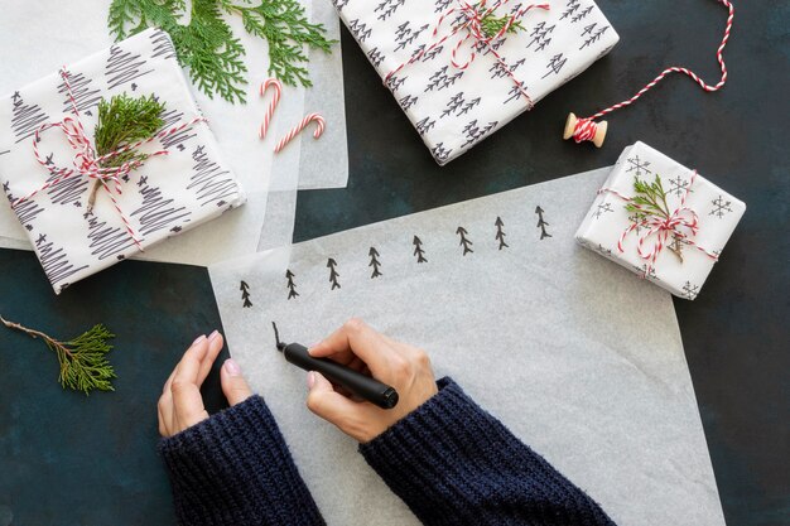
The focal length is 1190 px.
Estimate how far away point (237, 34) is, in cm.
117.8
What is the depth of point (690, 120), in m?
1.18
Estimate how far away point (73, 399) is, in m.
1.18
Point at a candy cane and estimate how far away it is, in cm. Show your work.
Position in the image: (271, 102)
Edge pixels: (263, 138), (274, 78)
Span in pixels = √((274 - 263)² + (138 - 78)²) = 61 px
Actual span ≈ 6.0 cm
Depth = focal length · actual span / span in pixels = 1190 · 6.0 / 61 = 117.0 cm
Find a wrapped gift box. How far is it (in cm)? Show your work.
Position in the image: (678, 222)
Edge pixels: (598, 194), (723, 247)
Span in pixels = √((723 - 598)² + (247 - 194)²) = 136 px
Actual span ≈ 13.0 cm
Depth = focal length · actual span / span in pixels = 1190 · 13.0 / 136 = 113.8 cm
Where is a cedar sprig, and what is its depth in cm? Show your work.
Position in the image: (124, 130)
Edge pixels: (88, 208), (144, 96)
Span in pixels = √((144 - 88)² + (208 - 96)²) = 125 px
Actual span ≈ 11.9 cm
Depth = focal length · actual span / span in pixels = 1190 · 11.9 / 125 = 113.3 cm
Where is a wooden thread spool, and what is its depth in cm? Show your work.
Position in the image: (584, 130)
Edge pixels: (565, 125), (605, 135)
Span in pixels = √((605 - 565)² + (135 - 125)²) = 41 px
Actual span ≈ 3.9 cm
Depth = focal length · actual span / span in pixels = 1190 · 3.9 / 41 = 113.2 cm
